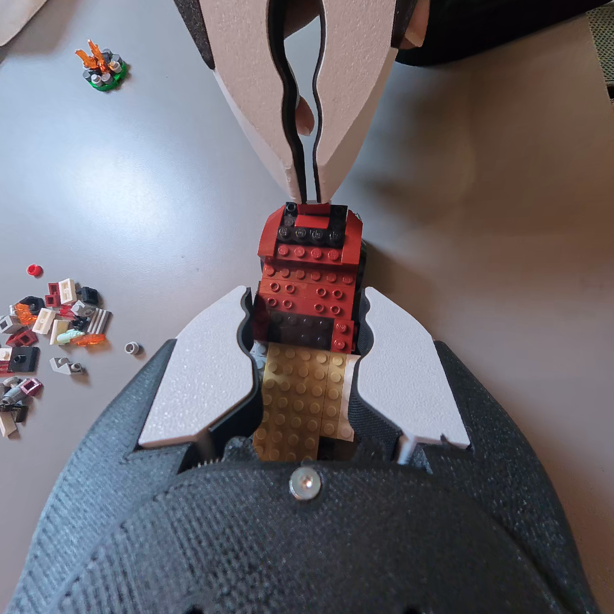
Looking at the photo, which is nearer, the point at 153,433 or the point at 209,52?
the point at 153,433

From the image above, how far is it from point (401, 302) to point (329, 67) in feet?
0.363

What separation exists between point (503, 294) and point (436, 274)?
0.037 metres

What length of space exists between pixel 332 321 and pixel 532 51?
220 mm

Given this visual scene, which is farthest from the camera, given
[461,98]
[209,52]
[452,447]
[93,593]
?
[461,98]

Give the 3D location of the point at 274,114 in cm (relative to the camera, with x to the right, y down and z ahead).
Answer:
(-1.2, -7.2, 9.6)

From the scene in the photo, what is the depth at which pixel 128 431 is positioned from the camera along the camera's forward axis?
62 millimetres

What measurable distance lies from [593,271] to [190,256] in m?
0.235

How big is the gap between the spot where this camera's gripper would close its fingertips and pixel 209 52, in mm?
102

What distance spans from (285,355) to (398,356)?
61 millimetres

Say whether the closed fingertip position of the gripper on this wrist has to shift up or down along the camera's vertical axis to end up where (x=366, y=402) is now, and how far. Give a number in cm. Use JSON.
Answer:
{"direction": "down", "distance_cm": 3.5}

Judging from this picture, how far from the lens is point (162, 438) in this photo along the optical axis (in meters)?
0.061

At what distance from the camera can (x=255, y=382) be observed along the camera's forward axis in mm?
76

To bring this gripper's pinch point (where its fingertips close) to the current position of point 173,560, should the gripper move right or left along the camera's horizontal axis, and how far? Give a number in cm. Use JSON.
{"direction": "left", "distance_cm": 2.1}

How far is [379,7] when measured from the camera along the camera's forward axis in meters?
0.077

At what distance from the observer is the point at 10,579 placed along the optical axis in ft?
0.482

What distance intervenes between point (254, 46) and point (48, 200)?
0.207m

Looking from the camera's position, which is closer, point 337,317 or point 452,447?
point 452,447

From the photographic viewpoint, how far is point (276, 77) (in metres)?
0.090

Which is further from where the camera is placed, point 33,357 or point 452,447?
point 33,357

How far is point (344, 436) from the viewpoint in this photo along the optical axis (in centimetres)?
12.1

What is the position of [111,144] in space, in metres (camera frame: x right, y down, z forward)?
(-0.149, -0.124, 0.196)

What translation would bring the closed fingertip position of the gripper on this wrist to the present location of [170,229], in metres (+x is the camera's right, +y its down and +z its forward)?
(-0.093, -0.044, 0.033)

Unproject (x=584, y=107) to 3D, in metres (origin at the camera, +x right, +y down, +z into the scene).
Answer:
(0.167, -0.120, 0.155)

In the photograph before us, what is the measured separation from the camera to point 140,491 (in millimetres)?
52

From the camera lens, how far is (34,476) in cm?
15.6

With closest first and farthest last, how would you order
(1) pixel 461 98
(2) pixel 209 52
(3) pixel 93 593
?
1. (3) pixel 93 593
2. (2) pixel 209 52
3. (1) pixel 461 98
